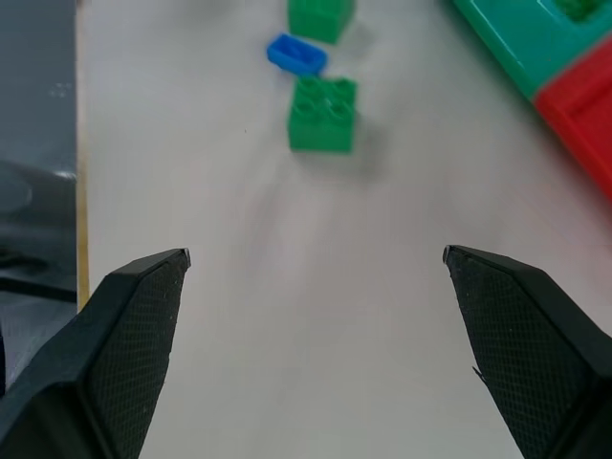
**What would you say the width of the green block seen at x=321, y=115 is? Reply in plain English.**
1.2 inches wide.

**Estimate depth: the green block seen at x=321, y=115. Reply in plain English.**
It's roughly 6.9 inches from the lens.

